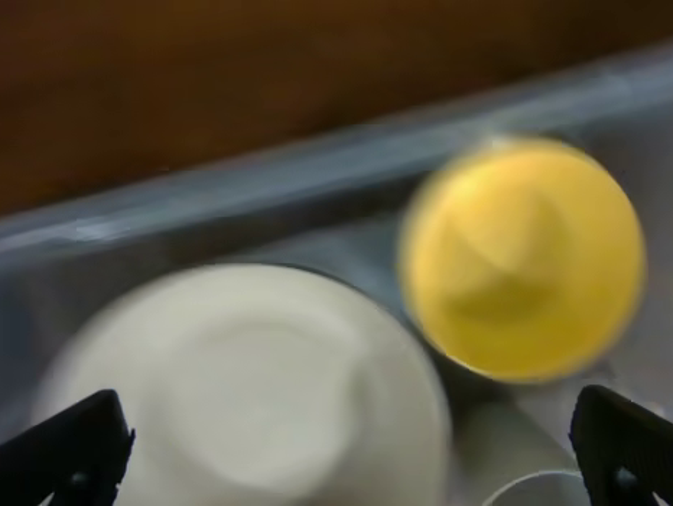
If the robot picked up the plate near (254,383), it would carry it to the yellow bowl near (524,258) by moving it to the right in the frame.
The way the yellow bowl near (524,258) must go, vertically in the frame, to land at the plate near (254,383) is down.
